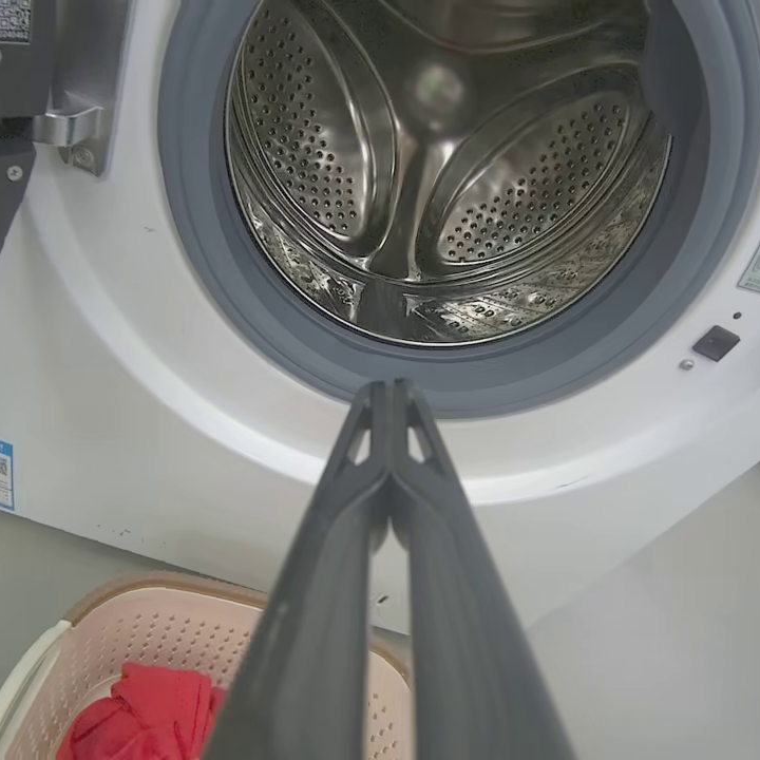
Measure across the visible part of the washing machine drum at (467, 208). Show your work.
Real size ≈ 33.8 cm
Edges: (172, 208), (743, 208)
Size in pixels = 743 - 172 = 571 px
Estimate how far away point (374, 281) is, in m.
0.734
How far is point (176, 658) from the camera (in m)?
0.445
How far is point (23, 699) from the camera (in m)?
0.316
